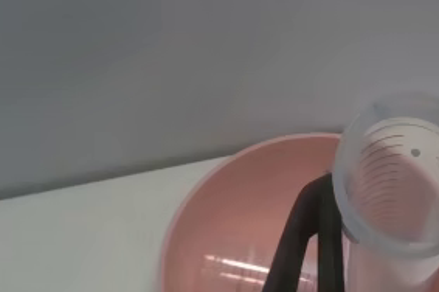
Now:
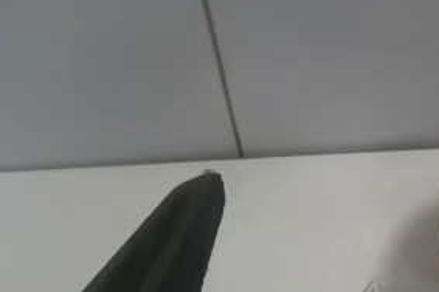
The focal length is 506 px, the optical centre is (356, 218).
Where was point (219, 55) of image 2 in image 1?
out of view
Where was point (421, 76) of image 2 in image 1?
[153, 86]
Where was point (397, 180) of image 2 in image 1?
[167, 205]
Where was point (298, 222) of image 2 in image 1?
[43, 277]
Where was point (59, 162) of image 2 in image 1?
out of view
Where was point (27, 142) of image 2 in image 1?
out of view
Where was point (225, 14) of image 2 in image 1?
out of view
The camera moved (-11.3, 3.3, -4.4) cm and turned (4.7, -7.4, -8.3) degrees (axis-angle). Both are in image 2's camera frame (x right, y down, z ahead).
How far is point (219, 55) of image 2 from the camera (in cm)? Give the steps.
In image 1: out of view, so can't triangulate
Depth by eye ≈ 32.7 cm
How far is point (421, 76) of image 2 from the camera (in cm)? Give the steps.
In image 1: (153, 86)
Lens distortion: small
Without the rotation = (153, 86) rotated by (-4.7, 7.4, 8.3) degrees = (245, 112)
Shift in x = 245 − 421 = -176 px
Pixels from centre = 245 − 356 = -111 px
Depth = (focal length × move right − pixels from centre × move ahead) ÷ shift = (506 × (-11.3) − (-111) × (-4.4)) ÷ (-176) = (-5717.8 − 488.4) ÷ (-176) = -6206.2 ÷ (-176) = 35.3 cm
